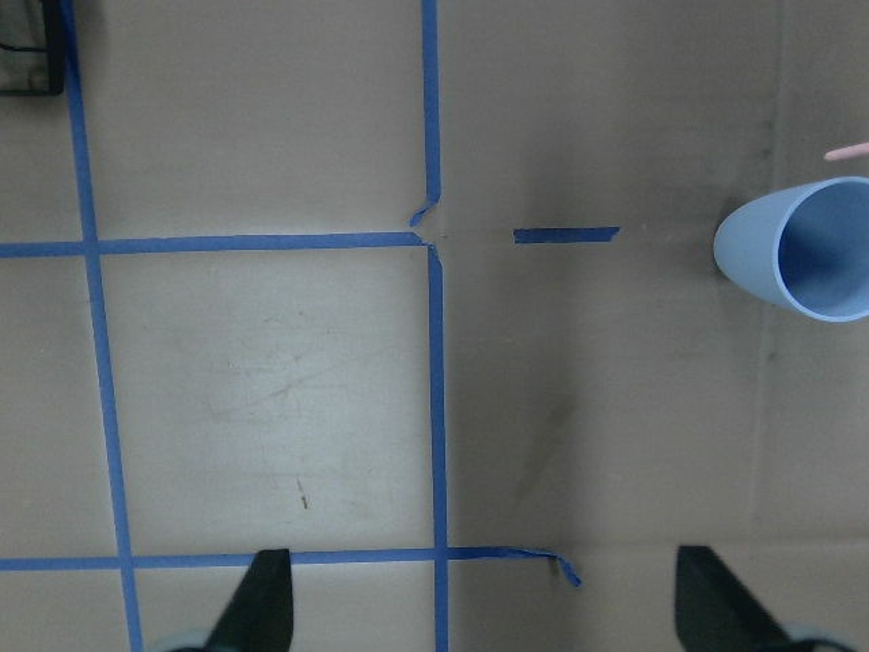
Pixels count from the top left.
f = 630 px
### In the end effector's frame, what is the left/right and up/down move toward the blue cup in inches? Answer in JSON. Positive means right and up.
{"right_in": 9.2, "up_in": 3.3}

